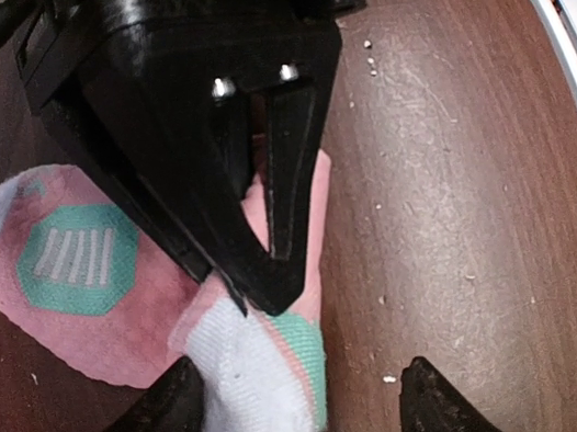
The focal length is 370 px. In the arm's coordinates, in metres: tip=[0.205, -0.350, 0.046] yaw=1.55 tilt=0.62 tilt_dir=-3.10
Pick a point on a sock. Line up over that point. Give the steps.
Sock: at (60, 260)
Going straight down, the gripper lands at: (302, 377)
Offset right in the image ~ -0.089 m
Offset up in the image ~ 0.029 m
Image right, in the arm's axes = (cos(yaw), sin(yaw)) = (cos(1.55), sin(1.55)) = (0.021, 1.000)
Image up, in the arm's axes = (-sin(yaw), cos(yaw)) = (-1.000, 0.021)
Move = offset right * image right + offset up * image up = -0.089 * (0.021, 1.000) + 0.029 * (-1.000, 0.021) = (-0.031, -0.088) m
Target = tip + move = (0.205, -0.350) + (-0.031, -0.088) = (0.174, -0.438) m
Distance to move = sqrt((-0.031)**2 + (-0.088)**2) = 0.093 m
Lined up before moving (within 0.02 m)? 0.093 >= 0.02, so no
